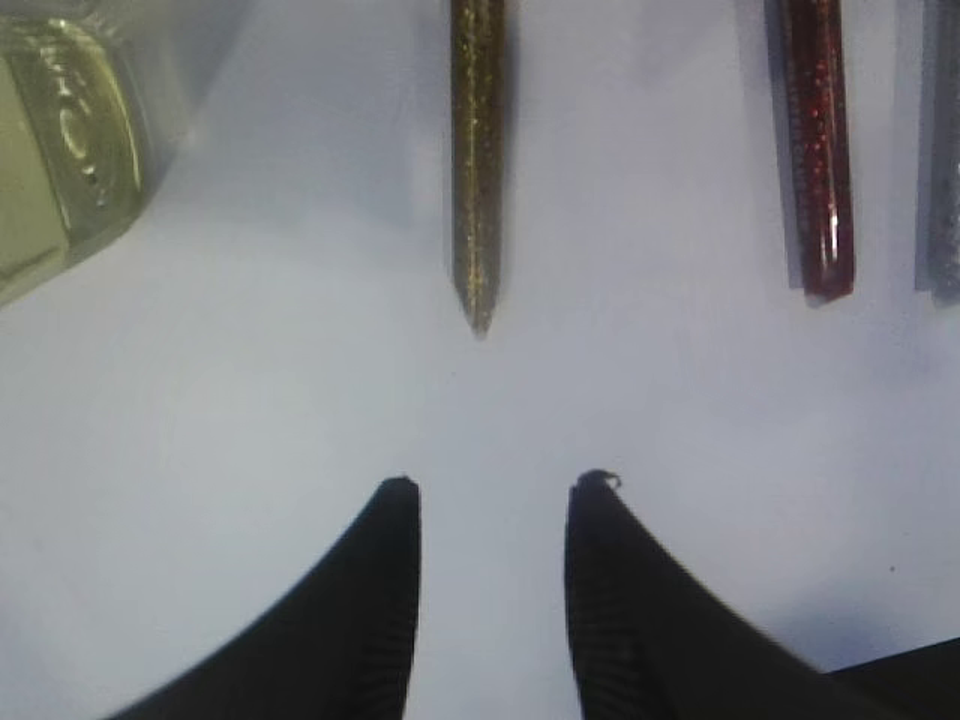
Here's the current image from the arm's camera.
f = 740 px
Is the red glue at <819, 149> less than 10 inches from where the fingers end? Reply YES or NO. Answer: YES
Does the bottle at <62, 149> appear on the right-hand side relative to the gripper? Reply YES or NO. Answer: NO
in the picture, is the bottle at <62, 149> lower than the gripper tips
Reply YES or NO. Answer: NO
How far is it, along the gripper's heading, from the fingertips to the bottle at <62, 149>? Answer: 7 centimeters
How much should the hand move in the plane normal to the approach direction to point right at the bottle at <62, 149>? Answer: left: 10 centimeters; up: 5 centimeters
